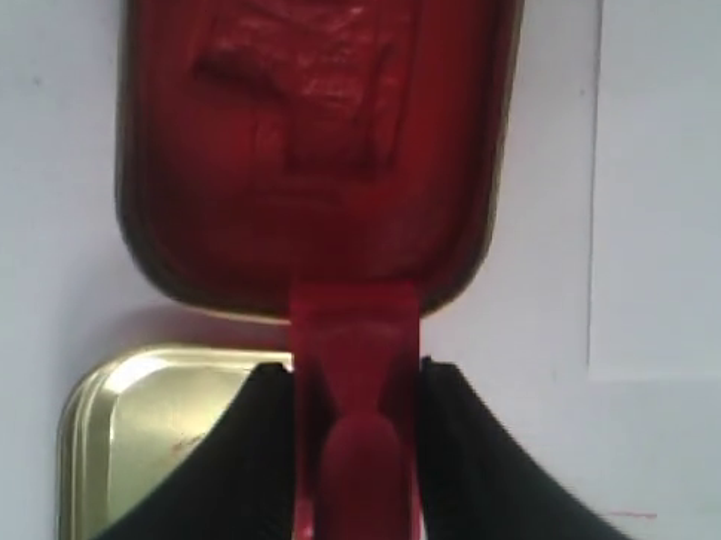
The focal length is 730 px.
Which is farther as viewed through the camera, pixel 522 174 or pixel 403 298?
pixel 522 174

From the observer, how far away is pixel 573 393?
0.196m

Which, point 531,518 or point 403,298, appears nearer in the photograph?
point 531,518

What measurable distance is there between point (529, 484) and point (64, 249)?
13.6cm

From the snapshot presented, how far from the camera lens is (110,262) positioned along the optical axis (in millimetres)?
180

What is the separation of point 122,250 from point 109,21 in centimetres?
5.5

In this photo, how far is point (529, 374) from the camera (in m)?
0.195

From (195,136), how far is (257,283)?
3.6 cm

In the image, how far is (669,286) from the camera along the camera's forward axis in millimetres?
190

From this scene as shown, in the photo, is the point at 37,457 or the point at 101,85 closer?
the point at 101,85

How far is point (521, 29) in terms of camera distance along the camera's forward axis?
0.172m

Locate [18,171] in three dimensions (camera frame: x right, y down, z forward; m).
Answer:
(-0.083, -0.024, 0.175)

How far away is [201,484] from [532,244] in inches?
4.92

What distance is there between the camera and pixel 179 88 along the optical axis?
0.159 meters

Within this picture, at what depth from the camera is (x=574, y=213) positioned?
0.185 meters

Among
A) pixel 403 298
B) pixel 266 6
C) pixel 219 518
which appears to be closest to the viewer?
pixel 219 518

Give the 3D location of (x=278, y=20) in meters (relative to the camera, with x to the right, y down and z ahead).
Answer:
(-0.018, -0.056, 0.160)

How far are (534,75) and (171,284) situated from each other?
3.90 inches

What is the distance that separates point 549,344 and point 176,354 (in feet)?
0.313

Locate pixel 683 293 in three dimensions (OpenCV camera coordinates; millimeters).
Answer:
(82, 6, 191)

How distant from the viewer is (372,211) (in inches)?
6.68

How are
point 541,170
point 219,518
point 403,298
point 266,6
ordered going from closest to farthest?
point 219,518 < point 403,298 < point 266,6 < point 541,170

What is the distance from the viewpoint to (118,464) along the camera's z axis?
0.192 metres
